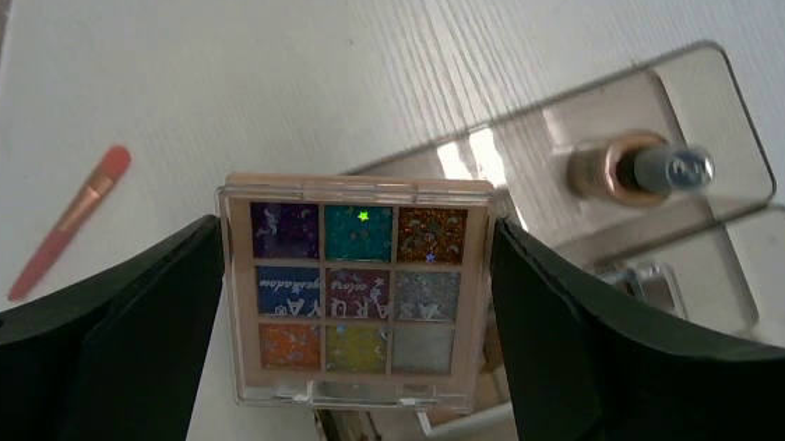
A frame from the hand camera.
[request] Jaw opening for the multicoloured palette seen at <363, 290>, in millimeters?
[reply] 69 millimeters.
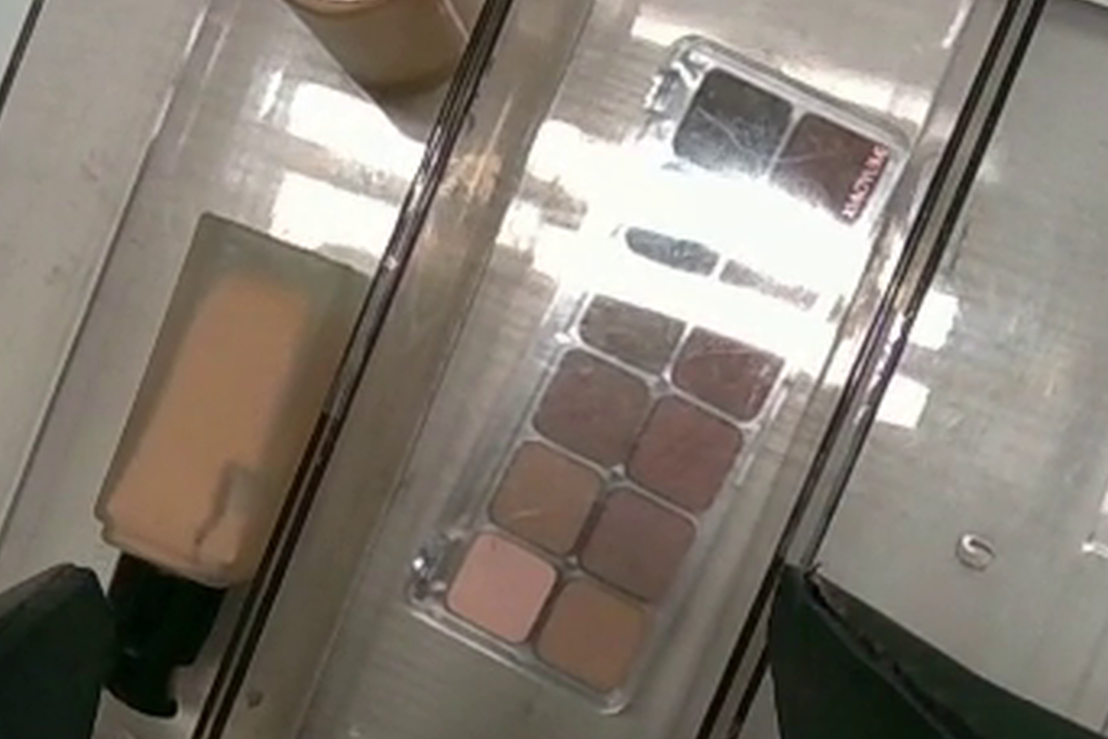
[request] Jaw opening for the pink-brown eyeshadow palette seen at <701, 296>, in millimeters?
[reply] 51 millimeters.
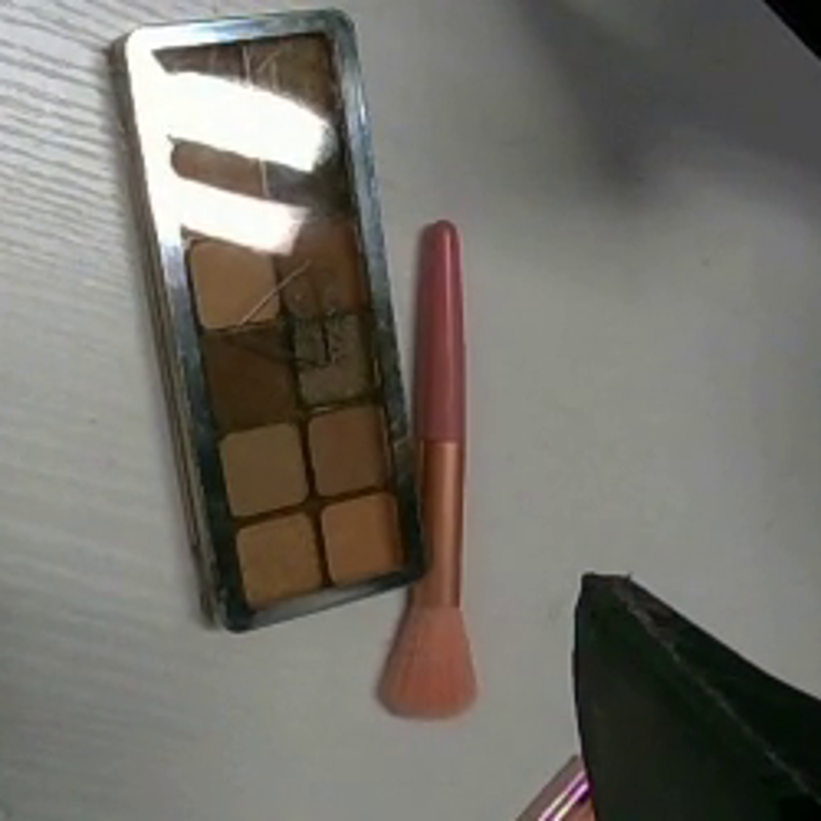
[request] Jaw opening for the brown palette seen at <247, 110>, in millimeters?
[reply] 52 millimeters.
